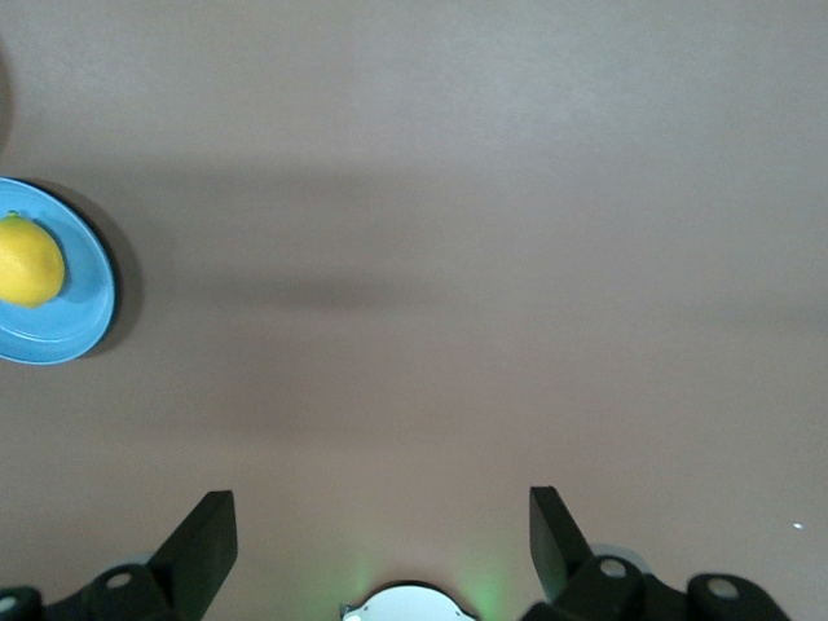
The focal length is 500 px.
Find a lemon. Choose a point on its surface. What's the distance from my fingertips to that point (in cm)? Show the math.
Where the fingertips would meet: at (384, 494), depth ≈ 16.4 cm
Lemon: at (32, 271), depth ≈ 46.9 cm
Forward = object depth - fingertip depth = 46.9 - 16.4 = 30.5 cm
Right of the fingertips ≈ -35.2 cm
Down from the fingertips ≈ -9.9 cm
Straight-line distance = √(forward² + right² + down²) = √(30.5² + (-35.2)² + (-9.9)²) = 47.6 cm
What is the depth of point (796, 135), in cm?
45.7
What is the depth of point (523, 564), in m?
0.65
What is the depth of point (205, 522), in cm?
12.8
